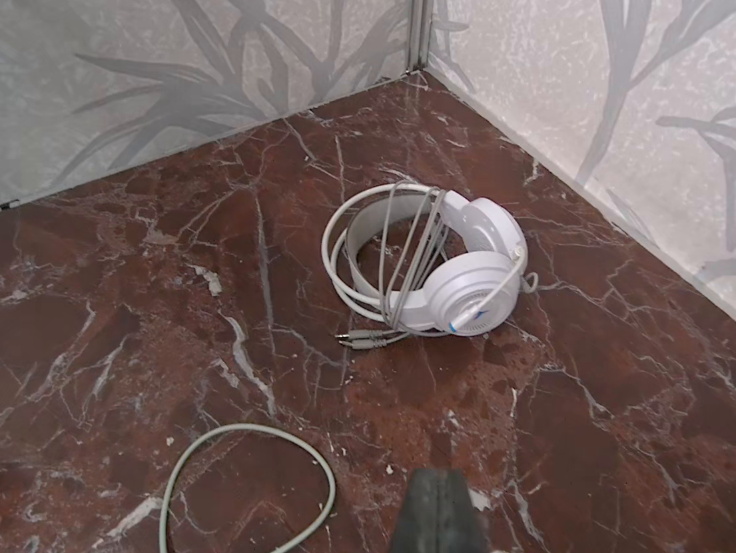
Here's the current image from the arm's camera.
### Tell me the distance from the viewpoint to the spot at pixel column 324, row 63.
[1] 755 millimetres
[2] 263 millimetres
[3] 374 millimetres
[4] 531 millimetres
1

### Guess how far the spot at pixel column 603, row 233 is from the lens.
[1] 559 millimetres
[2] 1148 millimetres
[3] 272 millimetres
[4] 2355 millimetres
1

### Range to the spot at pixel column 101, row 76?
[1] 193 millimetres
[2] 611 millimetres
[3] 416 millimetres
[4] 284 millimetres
2

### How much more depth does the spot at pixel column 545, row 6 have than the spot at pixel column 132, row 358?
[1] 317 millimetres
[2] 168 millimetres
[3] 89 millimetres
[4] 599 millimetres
3

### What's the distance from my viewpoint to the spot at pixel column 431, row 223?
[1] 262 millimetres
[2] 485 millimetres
2

